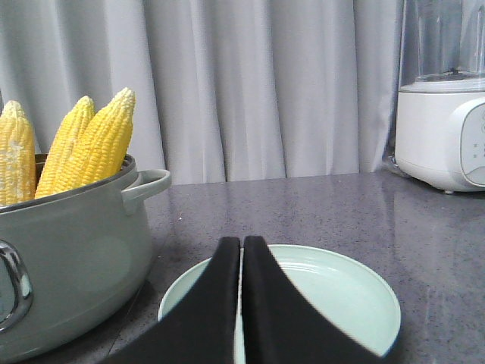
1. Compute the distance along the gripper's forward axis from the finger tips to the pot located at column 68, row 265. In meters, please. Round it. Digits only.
0.15
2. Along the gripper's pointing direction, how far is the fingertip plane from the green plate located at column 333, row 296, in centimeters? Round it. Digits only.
18
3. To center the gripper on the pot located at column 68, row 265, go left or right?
left
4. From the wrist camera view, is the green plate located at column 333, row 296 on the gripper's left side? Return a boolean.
False
